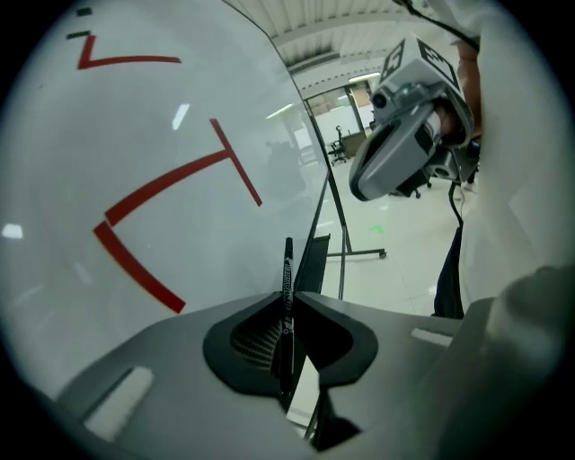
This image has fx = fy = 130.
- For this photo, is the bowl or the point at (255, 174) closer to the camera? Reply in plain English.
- This image doesn't seem to have a bowl in it.
- please estimate depth for the thin black whiteboard marker
Reply in plain English.
- Close to 11.6 centimetres.
